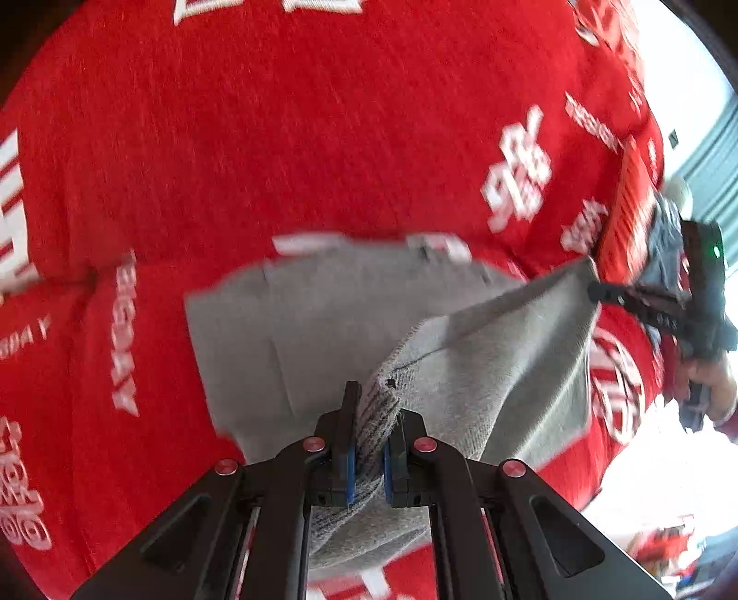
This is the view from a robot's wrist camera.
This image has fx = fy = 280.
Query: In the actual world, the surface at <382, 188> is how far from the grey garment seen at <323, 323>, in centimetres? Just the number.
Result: 18
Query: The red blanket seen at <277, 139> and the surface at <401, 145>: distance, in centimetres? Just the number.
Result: 14
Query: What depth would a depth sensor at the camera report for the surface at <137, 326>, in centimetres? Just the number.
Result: 26
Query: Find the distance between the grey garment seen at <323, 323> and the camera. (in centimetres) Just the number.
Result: 31
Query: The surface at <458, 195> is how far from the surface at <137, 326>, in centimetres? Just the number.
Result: 47
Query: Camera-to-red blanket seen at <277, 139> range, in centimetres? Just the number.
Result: 24
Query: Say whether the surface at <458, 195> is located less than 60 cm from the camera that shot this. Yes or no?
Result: Yes
